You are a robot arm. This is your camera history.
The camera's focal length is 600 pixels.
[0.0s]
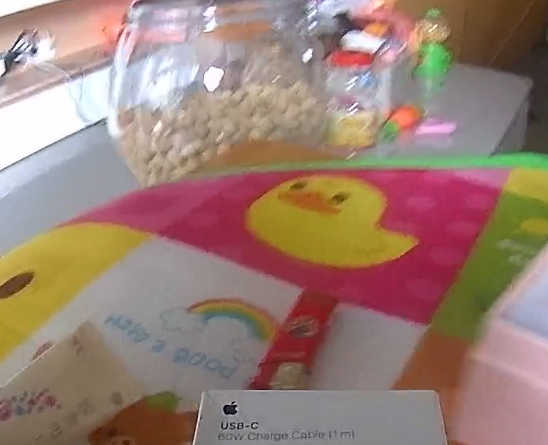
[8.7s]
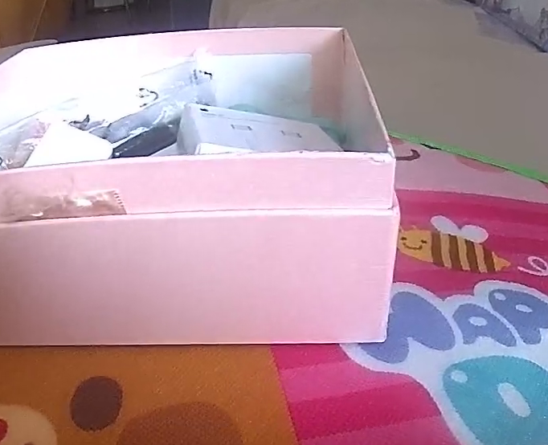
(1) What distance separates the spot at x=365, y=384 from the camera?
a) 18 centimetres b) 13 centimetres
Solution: a
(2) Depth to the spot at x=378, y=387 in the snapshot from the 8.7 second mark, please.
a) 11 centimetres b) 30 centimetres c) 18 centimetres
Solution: c
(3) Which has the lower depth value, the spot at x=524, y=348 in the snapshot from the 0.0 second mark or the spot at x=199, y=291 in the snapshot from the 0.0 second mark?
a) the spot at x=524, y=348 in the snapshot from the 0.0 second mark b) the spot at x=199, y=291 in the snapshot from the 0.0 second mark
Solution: a
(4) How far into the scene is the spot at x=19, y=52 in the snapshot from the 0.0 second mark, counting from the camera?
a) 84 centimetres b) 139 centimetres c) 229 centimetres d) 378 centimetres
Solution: c
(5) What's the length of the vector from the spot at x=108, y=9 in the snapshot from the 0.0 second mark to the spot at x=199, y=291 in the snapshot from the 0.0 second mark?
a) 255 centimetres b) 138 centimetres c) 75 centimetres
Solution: a
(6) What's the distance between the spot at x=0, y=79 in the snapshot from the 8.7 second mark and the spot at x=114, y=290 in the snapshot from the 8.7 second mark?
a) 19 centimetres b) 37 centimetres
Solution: a
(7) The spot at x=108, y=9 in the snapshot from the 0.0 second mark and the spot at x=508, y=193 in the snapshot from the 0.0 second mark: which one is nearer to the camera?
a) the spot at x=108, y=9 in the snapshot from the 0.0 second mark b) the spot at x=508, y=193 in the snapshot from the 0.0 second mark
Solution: b
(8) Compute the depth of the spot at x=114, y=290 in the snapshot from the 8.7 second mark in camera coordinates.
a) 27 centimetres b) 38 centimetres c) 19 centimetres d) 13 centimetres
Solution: c
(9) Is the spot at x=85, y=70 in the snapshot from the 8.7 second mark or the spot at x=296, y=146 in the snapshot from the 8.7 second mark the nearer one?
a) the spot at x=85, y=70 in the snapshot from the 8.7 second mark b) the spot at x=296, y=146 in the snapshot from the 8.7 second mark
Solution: b
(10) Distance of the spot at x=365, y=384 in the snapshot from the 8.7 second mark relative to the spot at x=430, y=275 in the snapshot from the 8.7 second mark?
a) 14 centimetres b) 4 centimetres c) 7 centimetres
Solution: c
